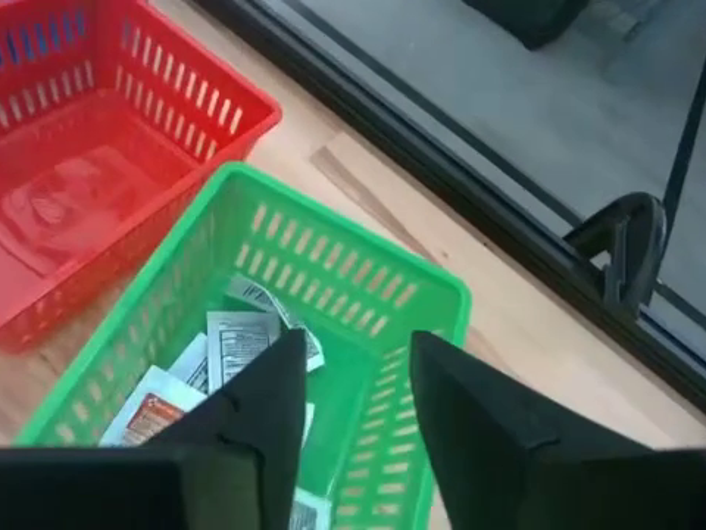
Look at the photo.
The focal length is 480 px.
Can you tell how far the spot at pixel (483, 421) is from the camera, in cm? Approximately 7.2 cm
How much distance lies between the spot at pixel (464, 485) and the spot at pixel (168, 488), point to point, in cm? Approximately 5.8 cm
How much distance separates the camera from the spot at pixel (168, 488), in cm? Approximately 3.5 cm
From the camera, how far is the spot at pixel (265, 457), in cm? Approximately 6.1 cm
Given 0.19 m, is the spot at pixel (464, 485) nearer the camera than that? Yes
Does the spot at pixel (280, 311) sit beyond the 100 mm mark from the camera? Yes
